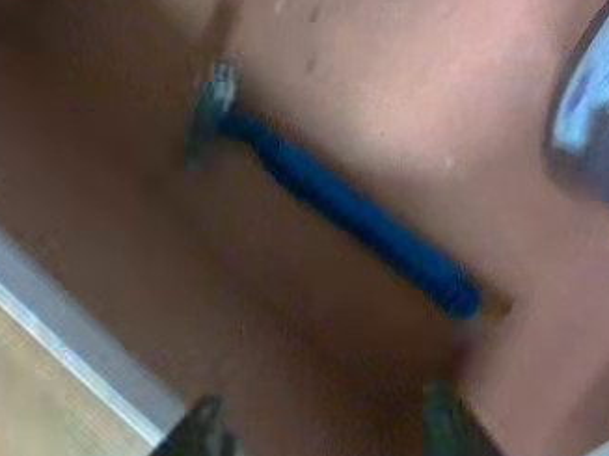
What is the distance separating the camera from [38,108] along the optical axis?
198 mm

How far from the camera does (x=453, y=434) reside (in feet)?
0.255

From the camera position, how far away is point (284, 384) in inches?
7.48

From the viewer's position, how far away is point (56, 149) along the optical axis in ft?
0.618

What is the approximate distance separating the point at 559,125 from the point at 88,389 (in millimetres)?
208

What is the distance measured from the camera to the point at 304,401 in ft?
0.627

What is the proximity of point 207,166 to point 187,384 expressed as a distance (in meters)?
0.085

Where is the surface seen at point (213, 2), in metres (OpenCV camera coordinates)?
(-0.030, -0.074, 0.196)

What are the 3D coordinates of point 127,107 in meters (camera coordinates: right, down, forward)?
(-0.062, -0.043, 0.210)

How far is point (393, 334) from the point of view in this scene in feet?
0.728

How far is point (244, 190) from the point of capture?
214mm

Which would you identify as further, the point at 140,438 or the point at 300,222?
the point at 140,438

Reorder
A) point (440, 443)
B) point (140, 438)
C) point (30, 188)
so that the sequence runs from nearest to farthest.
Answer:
1. point (440, 443)
2. point (30, 188)
3. point (140, 438)

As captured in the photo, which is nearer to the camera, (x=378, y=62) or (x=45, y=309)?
(x=45, y=309)

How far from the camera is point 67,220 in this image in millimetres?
165

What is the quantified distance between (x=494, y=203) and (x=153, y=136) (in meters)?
0.120

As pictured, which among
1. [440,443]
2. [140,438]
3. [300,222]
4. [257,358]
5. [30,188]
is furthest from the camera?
[140,438]

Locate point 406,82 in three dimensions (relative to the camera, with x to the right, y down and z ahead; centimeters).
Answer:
(3.3, -4.7, 19.5)

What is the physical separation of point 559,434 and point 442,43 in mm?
117

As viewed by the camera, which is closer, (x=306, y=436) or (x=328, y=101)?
(x=306, y=436)

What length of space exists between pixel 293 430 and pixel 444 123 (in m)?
0.107

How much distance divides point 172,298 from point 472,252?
10.2cm

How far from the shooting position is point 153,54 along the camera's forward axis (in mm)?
203
